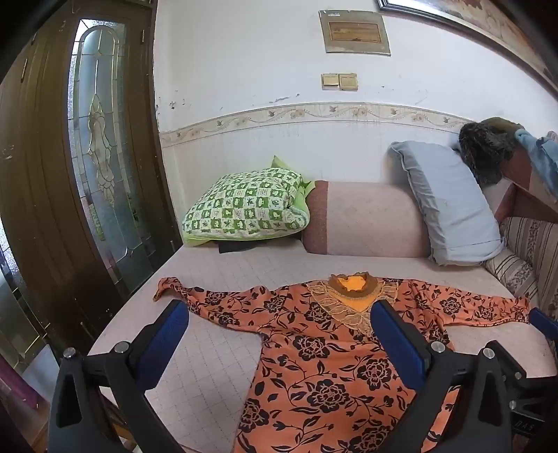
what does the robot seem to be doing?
probably folding or laying out a garment
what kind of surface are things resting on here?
they're on a pale quilted bed or sofa seat against a wall.
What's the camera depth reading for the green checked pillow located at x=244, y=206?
27.6 inches
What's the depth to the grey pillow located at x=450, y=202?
22.4 inches
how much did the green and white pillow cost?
i can't tell its price from the photo.
